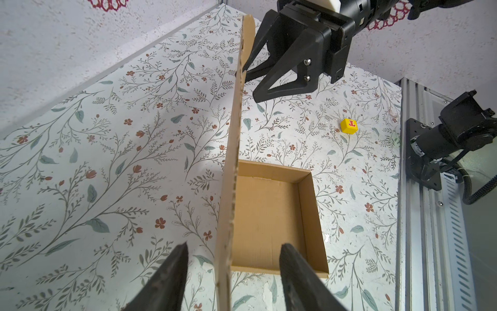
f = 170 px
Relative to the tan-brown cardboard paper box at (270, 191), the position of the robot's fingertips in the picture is lower.
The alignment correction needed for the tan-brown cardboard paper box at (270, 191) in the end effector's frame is 62 millimeters to the right and 116 millimeters down.
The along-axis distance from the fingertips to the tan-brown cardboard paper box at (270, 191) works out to 196 millimeters.
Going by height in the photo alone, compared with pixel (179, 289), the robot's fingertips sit higher.
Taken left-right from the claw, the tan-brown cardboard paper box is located 62 millimeters to the right.
